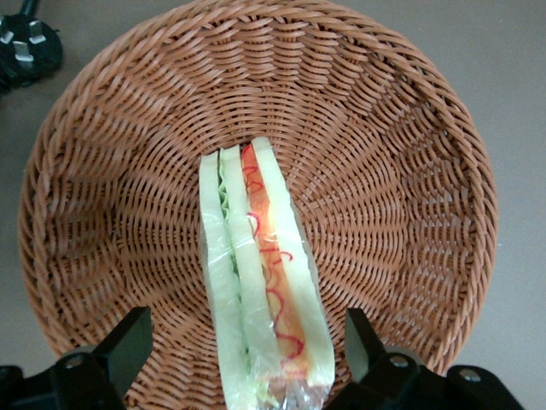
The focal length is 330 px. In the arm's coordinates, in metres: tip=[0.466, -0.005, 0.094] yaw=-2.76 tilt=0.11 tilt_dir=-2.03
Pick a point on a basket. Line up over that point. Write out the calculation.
Basket: pixel (402, 171)
Going straight down, the gripper lands at: (250, 315)
Offset right in the image ≈ 0.114 m
Offset up in the image ≈ 0.073 m
Image right, in the arm's axes = (cos(yaw), sin(yaw)) = (cos(-2.76), sin(-2.76)) = (-0.928, -0.372)
Image up, in the arm's axes = (-sin(yaw), cos(yaw)) = (0.372, -0.928)
Move = offset right × image right + offset up × image up = 0.114 × (-0.928, -0.372) + 0.073 × (0.372, -0.928) = (-0.079, -0.110) m
Target = tip + move = (0.466, -0.005) + (-0.079, -0.110) = (0.387, -0.115) m
Distance to move = √((-0.079)² + (-0.110)²) = 0.135 m
Already lined up (within 0.02 m)? 0.135 ≥ 0.02, so no
